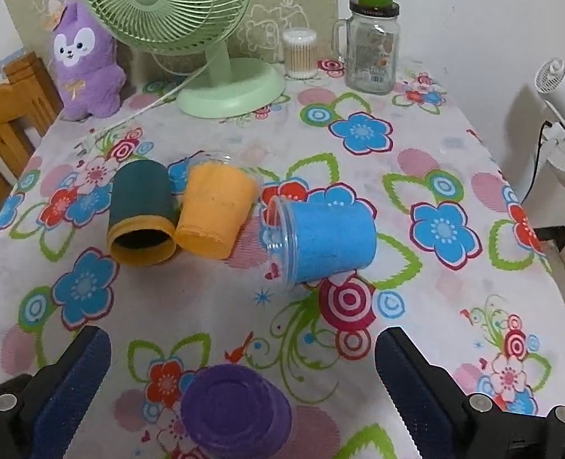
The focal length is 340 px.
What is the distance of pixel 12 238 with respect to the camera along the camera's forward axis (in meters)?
0.35

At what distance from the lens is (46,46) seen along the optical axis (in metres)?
0.47

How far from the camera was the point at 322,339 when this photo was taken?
268 millimetres

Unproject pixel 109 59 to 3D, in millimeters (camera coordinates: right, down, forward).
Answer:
(-279, -287, 463)

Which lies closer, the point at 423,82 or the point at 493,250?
the point at 493,250

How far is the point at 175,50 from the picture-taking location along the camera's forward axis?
37.9cm

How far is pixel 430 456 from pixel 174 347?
0.24 meters

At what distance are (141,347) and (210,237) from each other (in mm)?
116

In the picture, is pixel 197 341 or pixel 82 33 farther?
pixel 82 33

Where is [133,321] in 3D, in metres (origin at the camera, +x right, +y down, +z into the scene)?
(-0.135, 0.085, 0.283)

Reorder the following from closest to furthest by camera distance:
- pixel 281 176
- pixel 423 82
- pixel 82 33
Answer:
pixel 281 176
pixel 82 33
pixel 423 82

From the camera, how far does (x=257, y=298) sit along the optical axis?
0.964 ft

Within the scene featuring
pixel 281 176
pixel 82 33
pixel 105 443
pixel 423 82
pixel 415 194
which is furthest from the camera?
pixel 423 82

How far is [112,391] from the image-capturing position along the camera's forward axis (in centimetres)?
24.1

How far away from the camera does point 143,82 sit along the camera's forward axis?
1.896 feet

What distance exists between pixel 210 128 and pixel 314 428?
0.39m

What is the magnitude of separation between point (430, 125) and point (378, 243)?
22.8 cm

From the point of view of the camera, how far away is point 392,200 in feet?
1.16

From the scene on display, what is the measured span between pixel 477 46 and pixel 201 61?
1.831ft

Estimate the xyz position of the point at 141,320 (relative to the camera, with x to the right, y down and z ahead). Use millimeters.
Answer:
(-127, 83, 284)

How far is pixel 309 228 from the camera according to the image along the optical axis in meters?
0.25

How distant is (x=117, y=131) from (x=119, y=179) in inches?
8.01

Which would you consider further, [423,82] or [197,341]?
[423,82]
